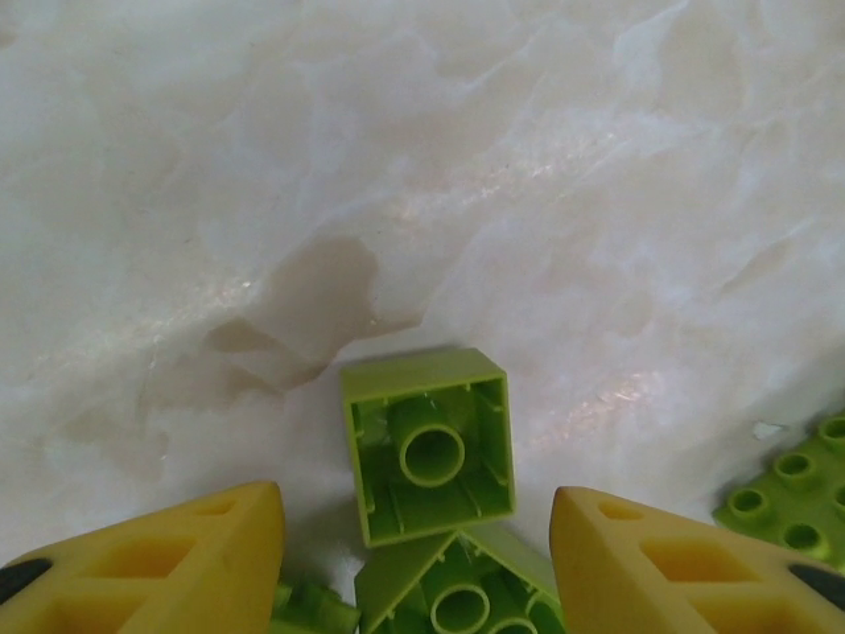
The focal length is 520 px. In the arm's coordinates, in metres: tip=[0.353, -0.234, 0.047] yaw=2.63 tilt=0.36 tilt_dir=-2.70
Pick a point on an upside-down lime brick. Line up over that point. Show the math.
Upside-down lime brick: pixel (427, 441)
Spot straight below the gripper: (404, 479)
Gap right in the picture ≈ 0.006 m
Gap up in the picture ≈ 0.006 m
Picture right, in the arm's axes = (cos(yaw), sin(yaw)) = (cos(2.63), sin(2.63)) = (-0.872, 0.490)
Picture up, in the arm's axes = (-sin(yaw), cos(yaw)) = (-0.490, -0.872)
Move = gap right · picture right + gap up · picture up = 0.006 · (-0.872, 0.490) + 0.006 · (-0.490, -0.872) = (-0.008, -0.002) m
New position = tip + move = (0.353, -0.234) + (-0.008, -0.002) = (0.345, -0.236) m
Distance to move = √((-0.008)² + (-0.002)²) = 0.008 m
Lined up to begin with (within 0.02 m)? 0.008 < 0.02, so yes
